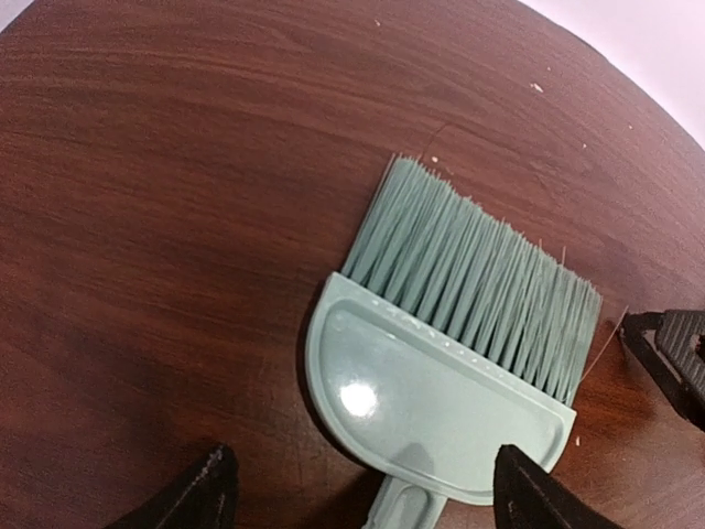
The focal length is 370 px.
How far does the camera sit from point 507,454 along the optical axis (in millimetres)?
85

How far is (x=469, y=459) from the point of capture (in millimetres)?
121

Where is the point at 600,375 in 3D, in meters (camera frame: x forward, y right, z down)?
(0.162, 0.125, 0.052)

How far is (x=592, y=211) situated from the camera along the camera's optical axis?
0.663 feet

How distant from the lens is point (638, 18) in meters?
0.281

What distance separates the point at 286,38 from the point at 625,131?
302mm

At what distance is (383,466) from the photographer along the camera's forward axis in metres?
0.110

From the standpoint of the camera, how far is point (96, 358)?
0.099m

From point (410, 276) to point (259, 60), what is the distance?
5.13 inches

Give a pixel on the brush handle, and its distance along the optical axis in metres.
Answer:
(403, 514), 0.107 metres

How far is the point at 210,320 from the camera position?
0.382ft

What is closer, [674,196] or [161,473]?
[161,473]

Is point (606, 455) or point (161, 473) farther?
point (606, 455)

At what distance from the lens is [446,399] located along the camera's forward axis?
12.5cm

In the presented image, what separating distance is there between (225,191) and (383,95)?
97 mm

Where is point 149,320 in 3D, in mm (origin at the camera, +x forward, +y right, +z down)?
(109, -71, 15)

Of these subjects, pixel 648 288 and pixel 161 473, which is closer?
pixel 161 473
